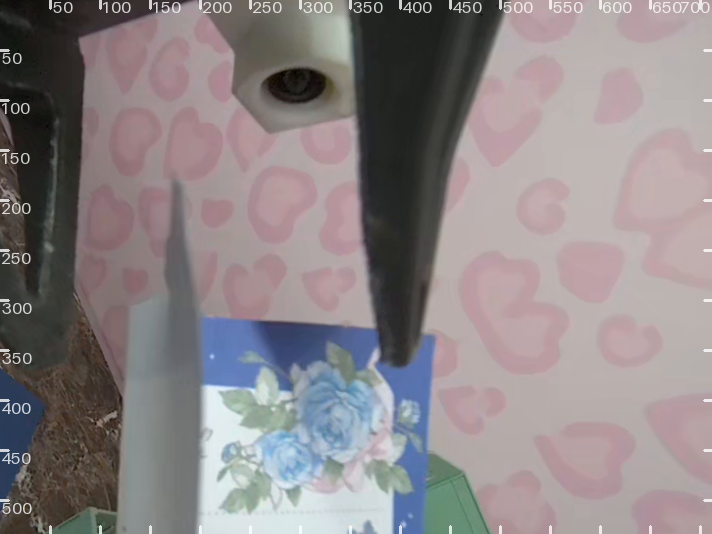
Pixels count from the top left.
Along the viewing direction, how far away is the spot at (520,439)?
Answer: 21.8 inches.
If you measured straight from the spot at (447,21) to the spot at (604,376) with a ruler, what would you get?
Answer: 19.9 inches.
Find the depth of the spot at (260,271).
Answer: 24.4 inches.
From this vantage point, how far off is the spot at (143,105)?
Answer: 26.2 inches.
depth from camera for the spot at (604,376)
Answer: 21.4 inches.
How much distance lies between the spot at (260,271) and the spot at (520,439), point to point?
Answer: 10.9 inches.
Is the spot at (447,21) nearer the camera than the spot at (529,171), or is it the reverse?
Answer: The spot at (447,21).
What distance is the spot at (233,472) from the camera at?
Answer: 5.0 inches.
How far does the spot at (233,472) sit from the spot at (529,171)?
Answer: 19.0 inches.
